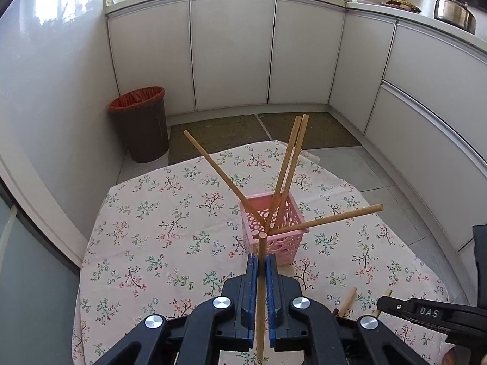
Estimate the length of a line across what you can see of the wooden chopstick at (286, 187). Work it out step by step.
Real size ≈ 17.3 cm
Opposite edges: (275, 229), (306, 114)
Size in the image = √((306 − 275)² + (229 − 114)²) = 119 px
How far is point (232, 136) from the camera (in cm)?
105.7
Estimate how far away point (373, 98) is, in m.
0.860
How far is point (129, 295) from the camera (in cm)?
28.7
